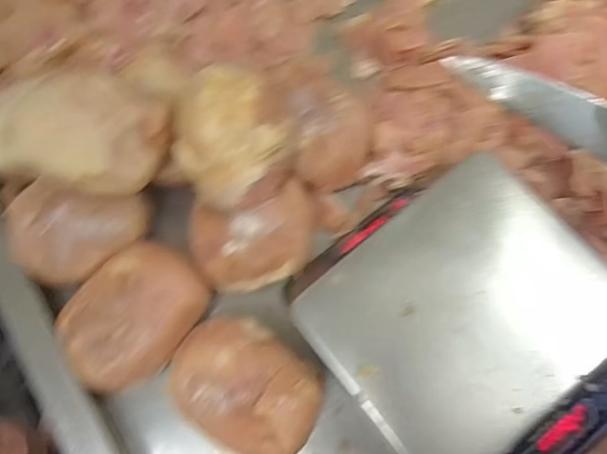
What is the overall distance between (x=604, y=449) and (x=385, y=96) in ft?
1.326

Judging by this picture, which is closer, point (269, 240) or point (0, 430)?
point (269, 240)

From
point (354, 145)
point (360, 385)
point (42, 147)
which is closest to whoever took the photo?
point (360, 385)

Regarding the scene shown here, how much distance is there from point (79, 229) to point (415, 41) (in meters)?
0.420

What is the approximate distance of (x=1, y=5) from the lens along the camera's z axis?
0.539 m

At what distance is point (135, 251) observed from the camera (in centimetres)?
45.3

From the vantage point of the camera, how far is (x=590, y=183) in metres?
0.493

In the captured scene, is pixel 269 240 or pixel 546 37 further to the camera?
pixel 546 37

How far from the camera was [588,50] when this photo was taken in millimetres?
516

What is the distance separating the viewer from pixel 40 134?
1.372 feet

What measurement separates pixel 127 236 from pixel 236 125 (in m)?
0.181

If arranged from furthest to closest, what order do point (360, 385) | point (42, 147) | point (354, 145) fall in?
point (354, 145) → point (42, 147) → point (360, 385)

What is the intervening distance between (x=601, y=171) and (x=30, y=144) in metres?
0.556

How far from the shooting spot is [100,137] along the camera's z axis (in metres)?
0.434

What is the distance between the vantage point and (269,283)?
478 millimetres

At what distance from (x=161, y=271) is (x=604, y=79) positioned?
49.9 cm

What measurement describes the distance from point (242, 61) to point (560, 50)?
36.1 cm

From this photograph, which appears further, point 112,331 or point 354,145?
point 354,145

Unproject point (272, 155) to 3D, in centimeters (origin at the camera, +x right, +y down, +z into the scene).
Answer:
(-2.8, -6.4, 41.8)

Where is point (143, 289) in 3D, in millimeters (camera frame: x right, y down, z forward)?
(-147, 57, 431)

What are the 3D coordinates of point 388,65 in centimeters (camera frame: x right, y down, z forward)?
(10.0, -19.4, 56.2)

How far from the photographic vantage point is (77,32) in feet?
1.635

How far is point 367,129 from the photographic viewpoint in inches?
19.39
